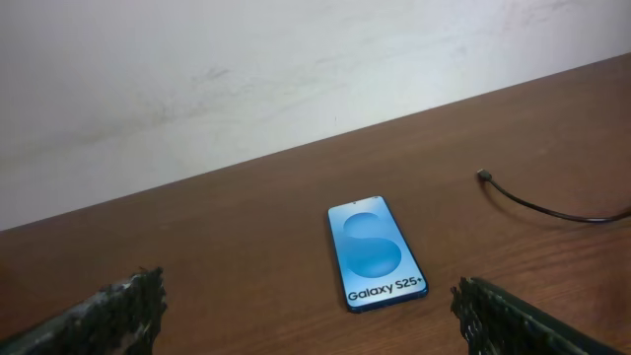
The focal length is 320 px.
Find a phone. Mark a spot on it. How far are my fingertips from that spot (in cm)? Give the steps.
Where the fingertips would meet: pixel (312, 291), depth ≈ 9.5 cm
Phone: pixel (385, 281), depth ≈ 29.9 cm
Forward = object depth - fingertip depth = 29.9 - 9.5 = 20.4 cm
Right of the fingertips ≈ 6.5 cm
Down from the fingertips ≈ 6.3 cm
Straight-line distance = sqrt(forward^2 + right^2 + down^2) = sqrt(20.4^2 + 6.5^2 + 6.3^2) = 22.3 cm
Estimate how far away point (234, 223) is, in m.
0.455
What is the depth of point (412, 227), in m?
0.365
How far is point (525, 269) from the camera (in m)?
0.284
